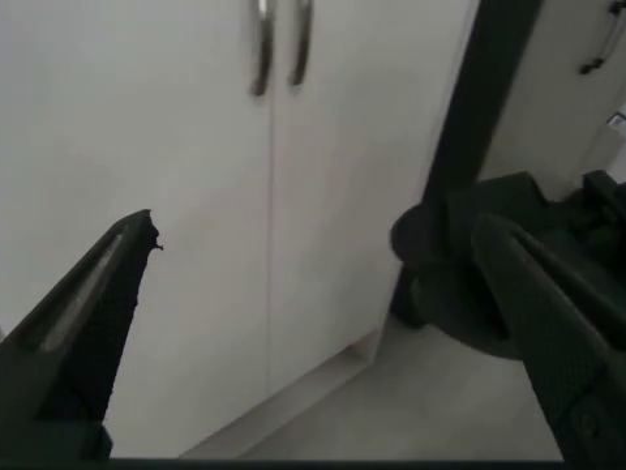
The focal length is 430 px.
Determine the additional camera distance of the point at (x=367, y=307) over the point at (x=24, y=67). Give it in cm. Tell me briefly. Depth difference is 35.3 centimetres.
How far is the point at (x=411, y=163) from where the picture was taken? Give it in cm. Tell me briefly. Maybe 42.9 centimetres.
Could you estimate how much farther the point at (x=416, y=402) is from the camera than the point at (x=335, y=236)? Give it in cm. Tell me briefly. Just about 32.5 centimetres.
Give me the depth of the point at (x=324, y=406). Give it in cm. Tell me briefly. The point at (x=324, y=406) sits about 70.0 centimetres away.
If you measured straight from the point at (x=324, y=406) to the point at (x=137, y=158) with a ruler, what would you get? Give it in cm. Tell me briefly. I get 58.1 centimetres.
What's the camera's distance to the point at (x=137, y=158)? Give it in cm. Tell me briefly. Somewhere near 23.4 centimetres.
